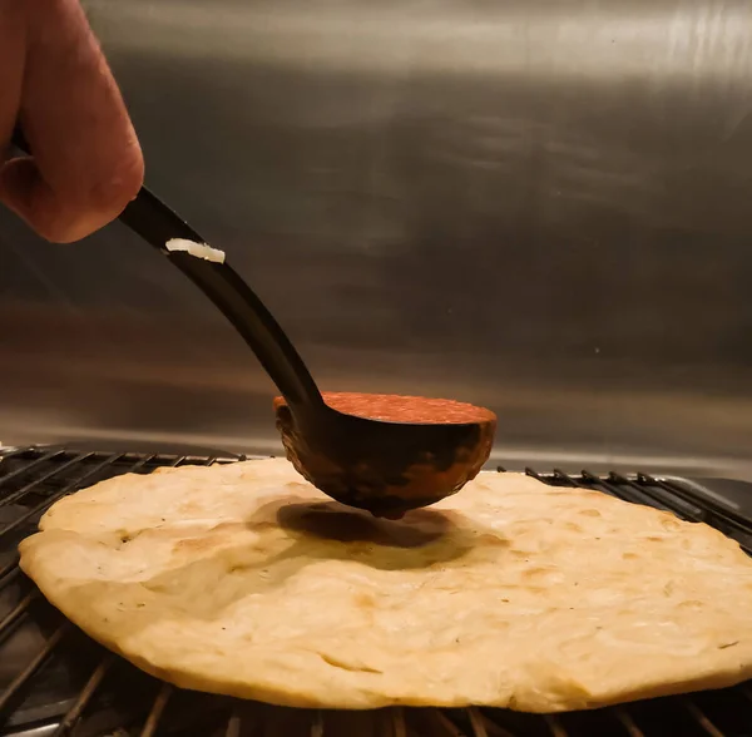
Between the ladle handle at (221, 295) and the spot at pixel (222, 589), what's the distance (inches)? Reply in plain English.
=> It comes to 4.1 in.
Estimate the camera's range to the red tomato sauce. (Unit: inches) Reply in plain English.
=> Roughly 18.5 in.
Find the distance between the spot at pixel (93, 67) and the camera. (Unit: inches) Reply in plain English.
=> 12.5 in, roughly.
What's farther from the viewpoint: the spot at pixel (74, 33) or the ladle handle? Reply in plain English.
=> Probably the ladle handle.
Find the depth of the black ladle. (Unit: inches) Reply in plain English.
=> Roughly 16.9 in from the viewpoint.
